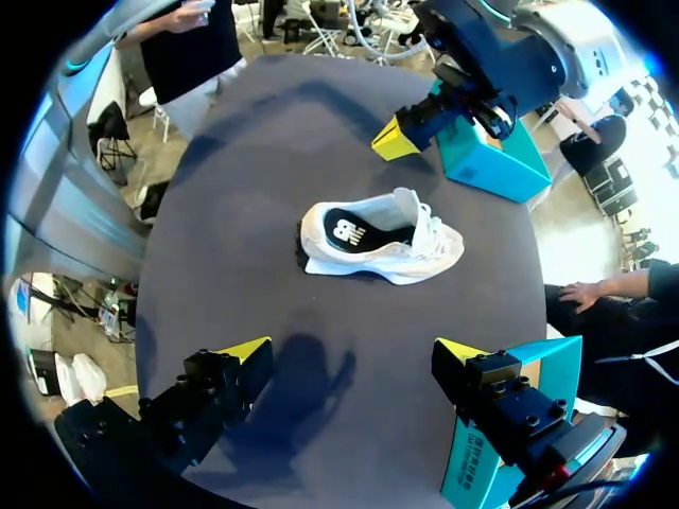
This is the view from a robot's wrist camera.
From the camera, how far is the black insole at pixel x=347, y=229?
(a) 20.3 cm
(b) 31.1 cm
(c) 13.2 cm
b
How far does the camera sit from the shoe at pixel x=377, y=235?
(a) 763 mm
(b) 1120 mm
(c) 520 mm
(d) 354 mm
d
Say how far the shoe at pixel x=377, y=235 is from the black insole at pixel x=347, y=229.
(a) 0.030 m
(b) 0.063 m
b
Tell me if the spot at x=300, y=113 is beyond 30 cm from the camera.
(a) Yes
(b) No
a
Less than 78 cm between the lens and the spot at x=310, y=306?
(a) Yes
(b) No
a
